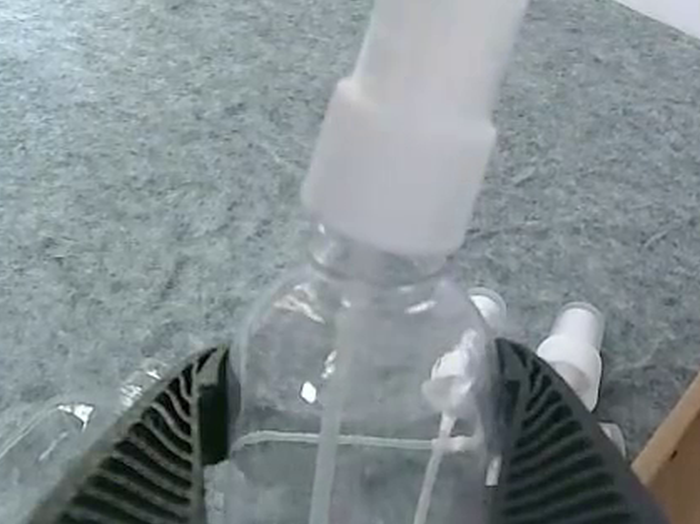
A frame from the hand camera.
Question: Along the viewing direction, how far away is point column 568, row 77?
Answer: I'd estimate 43.8 cm.

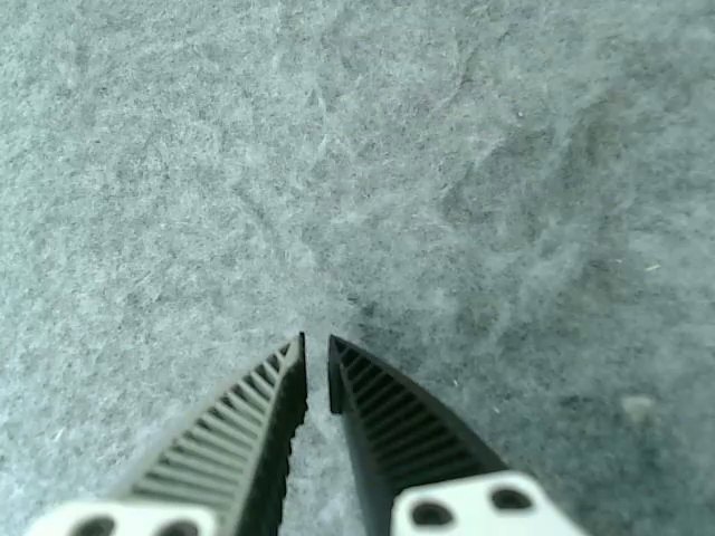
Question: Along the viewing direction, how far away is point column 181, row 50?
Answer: I'd estimate 18.5 cm.

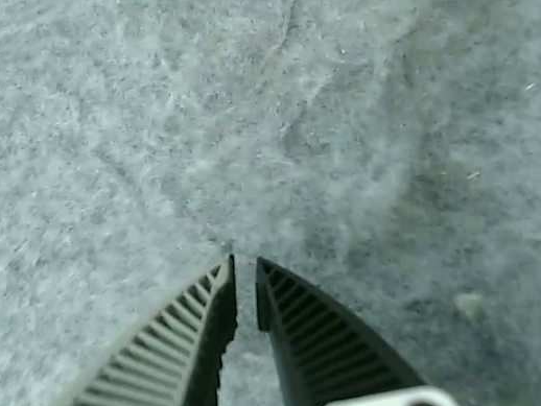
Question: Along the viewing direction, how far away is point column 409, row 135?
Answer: I'd estimate 15.0 cm.

